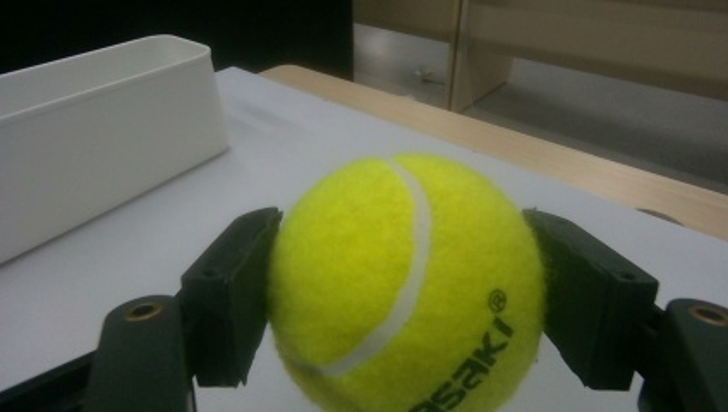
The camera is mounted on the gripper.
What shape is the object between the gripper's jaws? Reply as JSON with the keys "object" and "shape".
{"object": "tennis ball", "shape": "sphere"}
Please compare the spot at pixel (x=567, y=340) and the spot at pixel (x=641, y=155) and say which is nearer to the camera.
the spot at pixel (x=567, y=340)
How far into the scene is the ball @ (x=404, y=284), counting from the camera? A rough figure will do. Write numbers in words.
fifty-nine millimetres
From where this photo was taken, how far away is the spot at pixel (x=28, y=225)? A rough figure will do. Write numbers in words.
two hundred sixty-four millimetres
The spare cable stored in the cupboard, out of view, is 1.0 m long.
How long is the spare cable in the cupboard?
1.0 m
Looking at this photo, what's the depth of the spot at pixel (x=486, y=383)? A rough figure will do. Write numbers in words.
sixty-three millimetres
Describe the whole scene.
A black two-fingered gripper has its jaws on either side of a yellow-green tennis ball with a white seam and black lettering. Behind it on the left, a white open-topped container sits on a pale surface. Light wood and a grey floor can be seen in the background.
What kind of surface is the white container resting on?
It is resting on a flat, pale tabletop.
